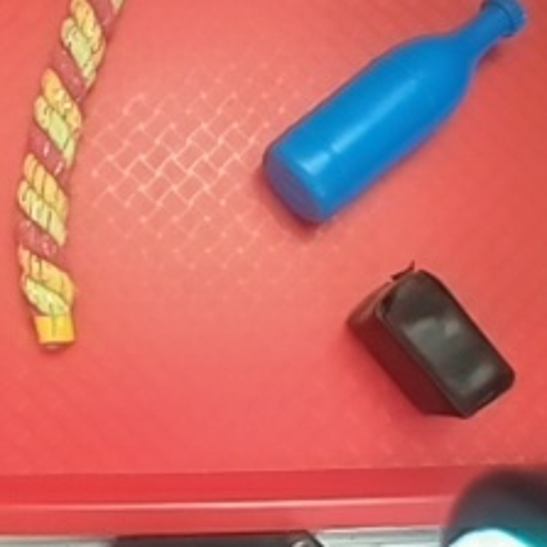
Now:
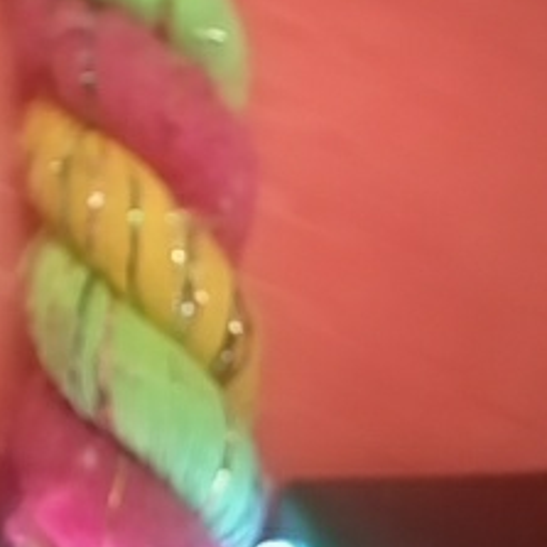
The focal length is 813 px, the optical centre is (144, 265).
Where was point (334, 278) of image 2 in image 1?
[134, 59]
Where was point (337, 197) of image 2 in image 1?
[142, 41]
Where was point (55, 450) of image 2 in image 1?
[55, 64]
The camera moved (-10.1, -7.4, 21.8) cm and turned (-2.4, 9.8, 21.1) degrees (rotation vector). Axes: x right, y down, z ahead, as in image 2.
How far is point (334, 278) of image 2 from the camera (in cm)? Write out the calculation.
Match in image 1: (134, 59)
Lens distortion: small
With the camera's turn undone = (134, 59) rotated by (2.4, -9.8, -21.1) degrees = (-88, 61)
Disparity in x = -88 - 334 = -422 px
Pixels from centre = -88 - 144 = -232 px
Depth = (focal length * move right - pixels from centre * move ahead) / disparity = (813 * (-10.1) - (-232) * 21.8) / (-422) = (-8211.3 - (-5057.6)) / (-422) = -3153.7 / (-422) = 7.5 cm
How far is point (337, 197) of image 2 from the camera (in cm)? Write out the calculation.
Match in image 1: (142, 41)
Lens distortion: small
With the camera's turn undone = (142, 41) rotated by (2.4, -9.8, -21.1) degrees = (-87, 41)
Disparity in x = -87 - 337 = -424 px
Pixels from centre = -87 - 144 = -231 px
Depth = (focal length * move right - pixels from centre * move ahead) / disparity = (813 * (-10.1) - (-231) * 21.8) / (-424) = (-8211.3 - (-5035.8)) / (-424) = -3175.5 / (-424) = 7.5 cm
